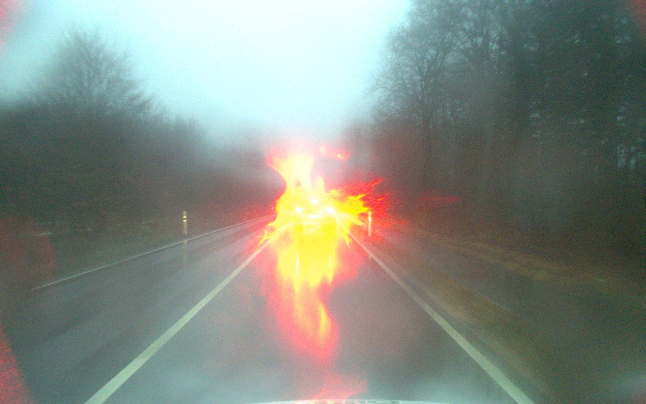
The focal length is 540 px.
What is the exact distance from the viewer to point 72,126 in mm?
29165

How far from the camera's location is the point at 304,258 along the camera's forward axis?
69.7 ft

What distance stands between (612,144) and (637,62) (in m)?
5.96

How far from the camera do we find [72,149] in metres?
31.9

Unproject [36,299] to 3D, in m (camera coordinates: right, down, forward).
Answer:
(-2.46, 0.81, 4.57)

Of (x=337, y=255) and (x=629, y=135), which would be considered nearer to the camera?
(x=629, y=135)

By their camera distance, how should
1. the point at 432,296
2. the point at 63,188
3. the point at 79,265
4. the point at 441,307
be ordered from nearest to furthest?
1. the point at 441,307
2. the point at 432,296
3. the point at 79,265
4. the point at 63,188

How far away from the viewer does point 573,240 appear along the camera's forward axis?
73.0 feet

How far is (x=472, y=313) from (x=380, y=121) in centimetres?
3613

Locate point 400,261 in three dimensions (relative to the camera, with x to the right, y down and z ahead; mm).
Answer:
(1873, 1546, 14038)

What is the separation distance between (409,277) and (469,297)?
158 centimetres

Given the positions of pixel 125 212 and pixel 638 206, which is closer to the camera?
pixel 638 206

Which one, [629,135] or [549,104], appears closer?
[629,135]

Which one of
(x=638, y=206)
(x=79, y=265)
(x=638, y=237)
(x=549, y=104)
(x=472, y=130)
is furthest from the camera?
(x=472, y=130)

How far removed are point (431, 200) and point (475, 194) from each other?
780cm

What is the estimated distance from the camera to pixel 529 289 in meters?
24.8

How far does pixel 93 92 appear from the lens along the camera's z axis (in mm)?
29958

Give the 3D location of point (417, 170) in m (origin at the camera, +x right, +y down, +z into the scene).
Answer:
(7.18, -2.14, 43.96)

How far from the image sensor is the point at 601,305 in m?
9.89

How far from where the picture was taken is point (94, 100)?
31675mm

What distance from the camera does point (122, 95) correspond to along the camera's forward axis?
32.2 meters

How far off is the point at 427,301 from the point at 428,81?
56.2 feet

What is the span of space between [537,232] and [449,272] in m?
14.8
